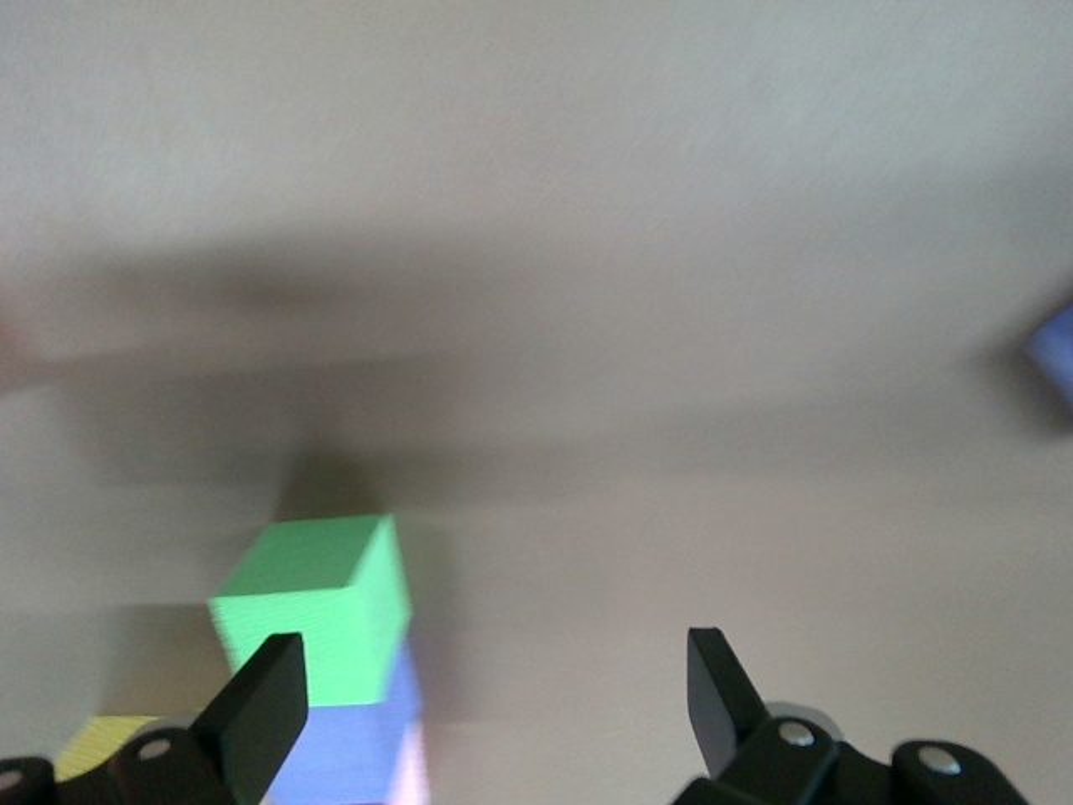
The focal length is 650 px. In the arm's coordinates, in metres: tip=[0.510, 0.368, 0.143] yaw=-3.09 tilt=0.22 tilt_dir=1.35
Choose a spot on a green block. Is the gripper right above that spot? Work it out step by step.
Green block: pixel (326, 579)
Where the gripper would land: (531, 436)
Offset right in the image: about -0.078 m
Offset up in the image: about -0.036 m
Image right, in the arm's axes = (cos(yaw), sin(yaw)) = (cos(-3.09), sin(-3.09)) = (-0.999, -0.052)
Image up, in the arm's axes = (-sin(yaw), cos(yaw)) = (0.052, -0.999)
Move = offset right * image right + offset up * image up = -0.078 * (-0.999, -0.052) + (-0.036) * (0.052, -0.999) = (0.076, 0.040) m
Goal = tip + move = (0.510, 0.368) + (0.076, 0.040) = (0.586, 0.408) m
Length of the move = sqrt(0.076^2 + 0.040^2) = 0.086 m
Lined up (within 0.02 m)? 0.086 >= 0.02, so no
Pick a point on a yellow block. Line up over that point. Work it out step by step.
Yellow block: pixel (106, 733)
Where the gripper would land: (531, 436)
Offset right in the image: about -0.240 m
Offset up in the image: about -0.175 m
Image right, in the arm's axes = (cos(yaw), sin(yaw)) = (cos(-3.09), sin(-3.09)) = (-0.999, -0.052)
Image up, in the arm's axes = (-sin(yaw), cos(yaw)) = (0.052, -0.999)
Move = offset right * image right + offset up * image up = -0.240 * (-0.999, -0.052) + (-0.175) * (0.052, -0.999) = (0.231, 0.187) m
Goal = tip + move = (0.510, 0.368) + (0.231, 0.187) = (0.741, 0.555) m
Length of the move = sqrt(0.231^2 + 0.187^2) = 0.297 m
Already lined up (within 0.02 m)? 0.297 >= 0.02, so no
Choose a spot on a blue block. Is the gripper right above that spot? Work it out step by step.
Blue block: pixel (341, 762)
Where the gripper would land: (531, 436)
Offset right in the image: about -0.086 m
Offset up in the image: about -0.138 m
Image right, in the arm's axes = (cos(yaw), sin(yaw)) = (cos(-3.09), sin(-3.09)) = (-0.999, -0.052)
Image up, in the arm's axes = (-sin(yaw), cos(yaw)) = (0.052, -0.999)
Move = offset right * image right + offset up * image up = -0.086 * (-0.999, -0.052) + (-0.138) * (0.052, -0.999) = (0.079, 0.142) m
Goal = tip + move = (0.510, 0.368) + (0.079, 0.142) = (0.589, 0.510) m
Length of the move = sqrt(0.079^2 + 0.142^2) = 0.162 m
Lined up (within 0.02 m)? 0.162 >= 0.02, so no
